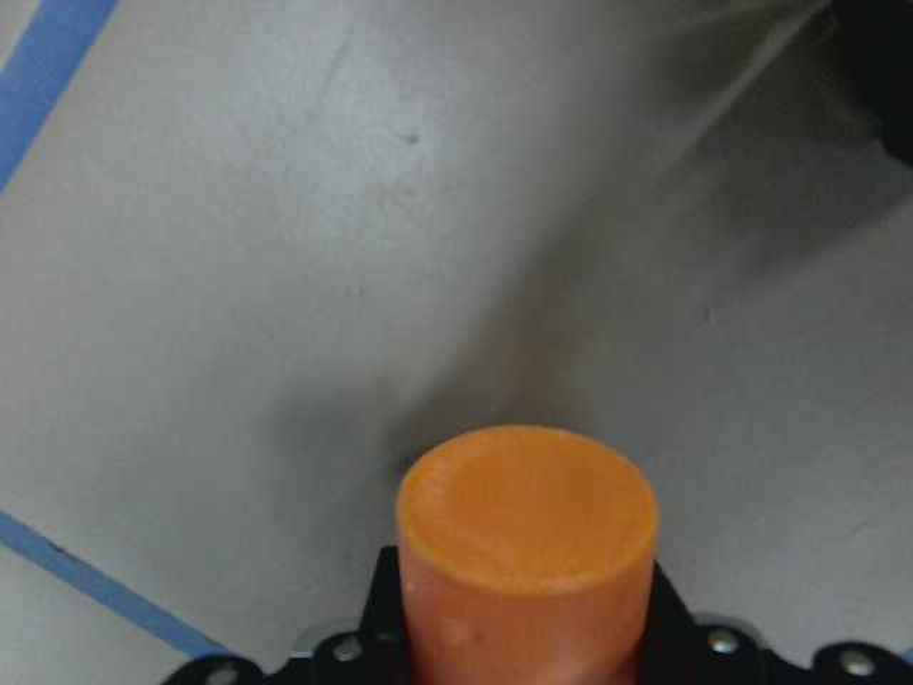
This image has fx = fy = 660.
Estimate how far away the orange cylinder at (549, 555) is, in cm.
11.3
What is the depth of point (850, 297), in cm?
13.2
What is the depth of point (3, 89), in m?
0.119
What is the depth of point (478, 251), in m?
0.130
